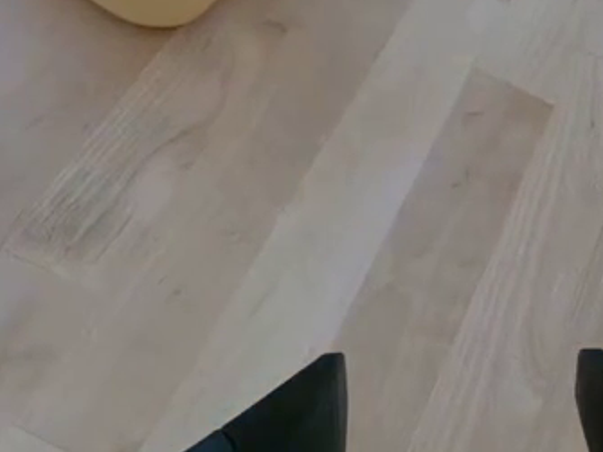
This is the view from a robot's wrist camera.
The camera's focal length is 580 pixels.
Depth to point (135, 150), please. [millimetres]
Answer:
277 millimetres
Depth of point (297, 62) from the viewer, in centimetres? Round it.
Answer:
30 centimetres
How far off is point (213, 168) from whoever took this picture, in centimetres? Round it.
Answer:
27 centimetres
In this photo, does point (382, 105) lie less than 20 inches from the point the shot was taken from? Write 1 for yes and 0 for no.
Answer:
1
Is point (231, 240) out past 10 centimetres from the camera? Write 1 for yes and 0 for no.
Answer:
1
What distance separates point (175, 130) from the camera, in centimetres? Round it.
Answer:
28 centimetres
